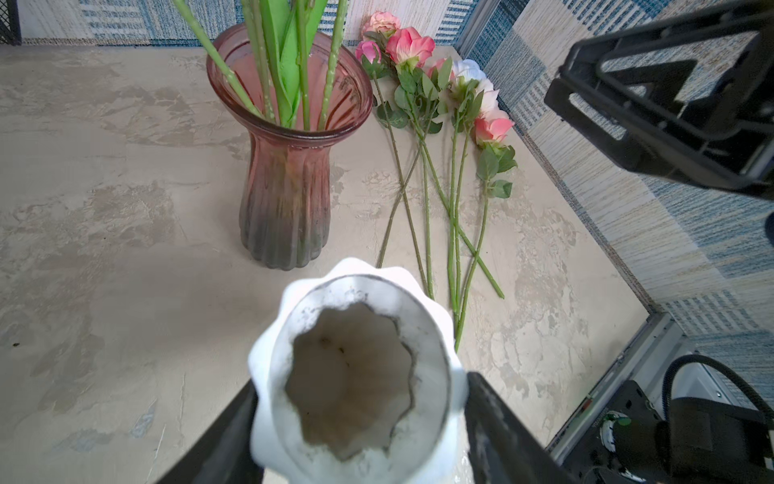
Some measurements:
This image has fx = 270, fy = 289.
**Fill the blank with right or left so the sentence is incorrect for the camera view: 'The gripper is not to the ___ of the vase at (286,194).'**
right

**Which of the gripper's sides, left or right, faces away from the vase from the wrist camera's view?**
right

